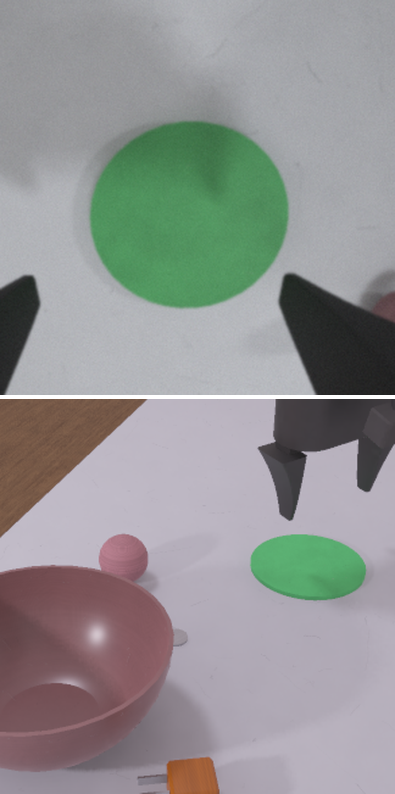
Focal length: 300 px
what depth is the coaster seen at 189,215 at Roughly 149mm from the viewpoint.
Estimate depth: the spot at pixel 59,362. That's 177mm.
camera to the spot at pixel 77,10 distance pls Around 117mm.
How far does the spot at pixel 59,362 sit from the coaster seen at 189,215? Best guess: 149mm.
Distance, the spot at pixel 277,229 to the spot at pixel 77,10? Roughly 153mm in a straight line.
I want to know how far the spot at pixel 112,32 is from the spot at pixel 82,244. About 112mm.
